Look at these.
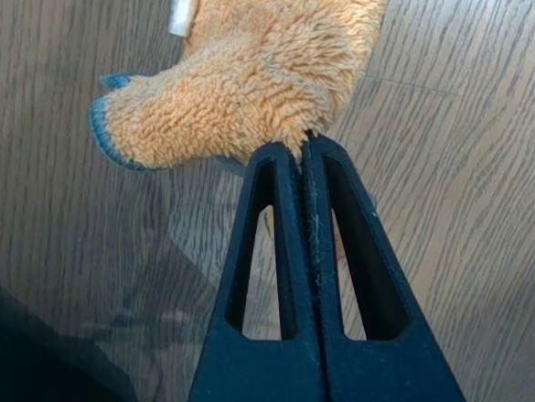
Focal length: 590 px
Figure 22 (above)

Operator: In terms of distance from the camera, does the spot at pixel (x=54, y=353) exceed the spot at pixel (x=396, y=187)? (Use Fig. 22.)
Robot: yes
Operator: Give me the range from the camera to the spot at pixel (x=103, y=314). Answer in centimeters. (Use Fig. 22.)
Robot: 59
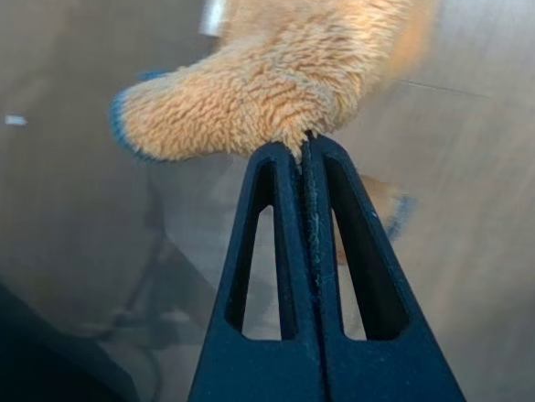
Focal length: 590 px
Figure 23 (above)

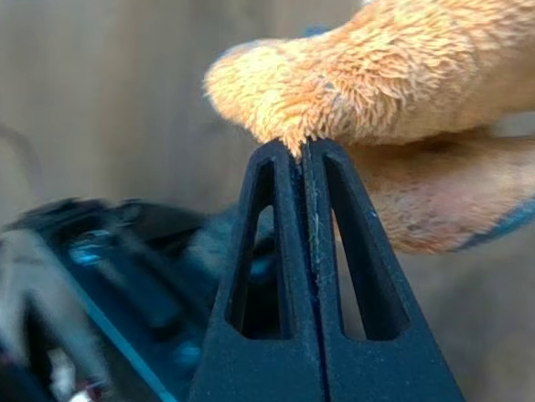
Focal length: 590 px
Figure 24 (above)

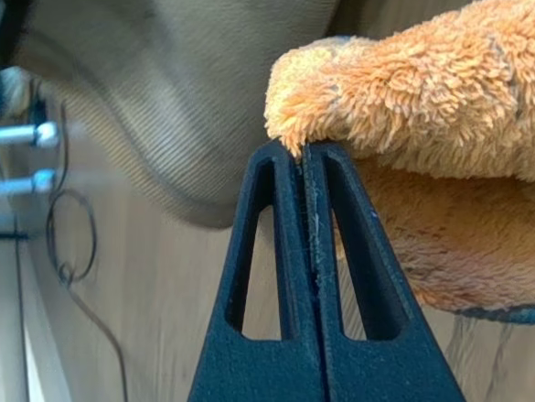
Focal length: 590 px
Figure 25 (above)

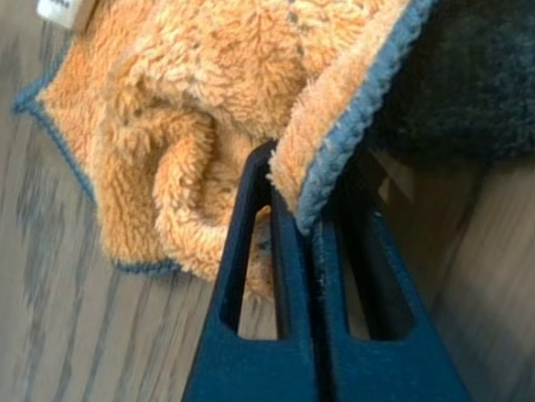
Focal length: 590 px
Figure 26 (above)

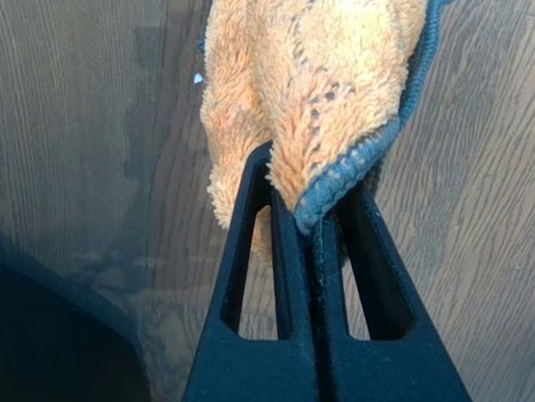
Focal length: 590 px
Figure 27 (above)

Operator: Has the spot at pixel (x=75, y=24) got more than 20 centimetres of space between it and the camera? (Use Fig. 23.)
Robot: yes
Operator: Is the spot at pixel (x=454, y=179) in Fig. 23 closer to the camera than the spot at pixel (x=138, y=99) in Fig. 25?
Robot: no
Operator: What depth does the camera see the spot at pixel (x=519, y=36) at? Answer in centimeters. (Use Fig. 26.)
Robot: 11
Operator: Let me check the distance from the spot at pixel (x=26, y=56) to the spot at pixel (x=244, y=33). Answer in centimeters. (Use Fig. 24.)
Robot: 53
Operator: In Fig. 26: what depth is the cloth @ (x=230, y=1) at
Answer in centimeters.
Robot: 14
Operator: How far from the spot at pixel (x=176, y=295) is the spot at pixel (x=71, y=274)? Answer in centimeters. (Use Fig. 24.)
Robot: 9
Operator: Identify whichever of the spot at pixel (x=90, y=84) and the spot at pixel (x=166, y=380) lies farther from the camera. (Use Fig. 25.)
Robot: spot at pixel (x=166, y=380)
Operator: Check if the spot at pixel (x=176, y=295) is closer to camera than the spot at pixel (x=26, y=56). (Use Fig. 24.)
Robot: yes
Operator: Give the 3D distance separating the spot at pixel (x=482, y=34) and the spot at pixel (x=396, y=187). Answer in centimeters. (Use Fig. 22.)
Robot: 14
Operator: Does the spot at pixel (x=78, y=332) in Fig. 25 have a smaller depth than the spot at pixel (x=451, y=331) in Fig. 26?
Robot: no
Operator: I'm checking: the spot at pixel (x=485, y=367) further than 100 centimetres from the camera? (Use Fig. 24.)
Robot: no
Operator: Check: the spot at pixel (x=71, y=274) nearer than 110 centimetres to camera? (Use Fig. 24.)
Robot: yes
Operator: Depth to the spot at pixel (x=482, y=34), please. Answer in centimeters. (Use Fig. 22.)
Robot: 45
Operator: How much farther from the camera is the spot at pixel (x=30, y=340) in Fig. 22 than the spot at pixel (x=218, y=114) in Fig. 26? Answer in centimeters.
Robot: 46
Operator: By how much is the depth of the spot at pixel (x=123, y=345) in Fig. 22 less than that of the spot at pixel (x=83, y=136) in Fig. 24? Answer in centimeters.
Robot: 34
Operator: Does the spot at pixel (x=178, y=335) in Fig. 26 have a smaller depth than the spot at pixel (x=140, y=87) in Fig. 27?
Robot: yes
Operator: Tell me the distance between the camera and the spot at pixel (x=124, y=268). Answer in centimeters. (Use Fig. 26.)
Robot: 19
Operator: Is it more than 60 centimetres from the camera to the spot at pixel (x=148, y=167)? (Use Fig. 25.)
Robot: no
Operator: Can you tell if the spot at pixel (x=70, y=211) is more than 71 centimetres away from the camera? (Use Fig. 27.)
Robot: no
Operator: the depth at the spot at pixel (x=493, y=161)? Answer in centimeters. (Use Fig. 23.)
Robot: 50
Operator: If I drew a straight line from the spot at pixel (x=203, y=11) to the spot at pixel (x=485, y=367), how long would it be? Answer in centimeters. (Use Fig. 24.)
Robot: 47
